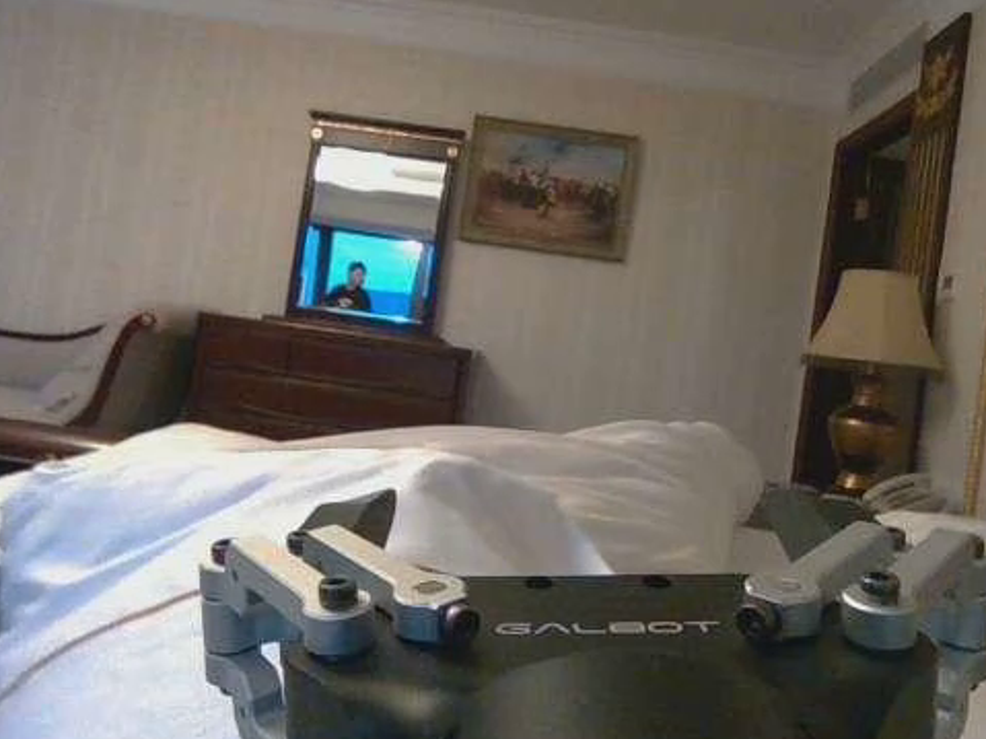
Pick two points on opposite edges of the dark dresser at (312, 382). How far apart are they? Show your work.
Real size ~ 111.5 cm
Edges: (195, 369), (465, 399)
Apparent size = sqrt((465 - 195)**2 + (399 - 369)**2) = 272 px
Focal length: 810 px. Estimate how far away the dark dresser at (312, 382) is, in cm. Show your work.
Distance from the camera = focal length * real size / apparent size = 810 * 111.5 / 272 = 332.0 cm
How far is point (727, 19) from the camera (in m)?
3.56
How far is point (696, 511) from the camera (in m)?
1.15
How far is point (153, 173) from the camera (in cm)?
380.7
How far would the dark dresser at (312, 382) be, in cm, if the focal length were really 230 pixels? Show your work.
Distance from the camera = focal length * real size / apparent size = 230 * 111.5 / 272 = 94.3 cm
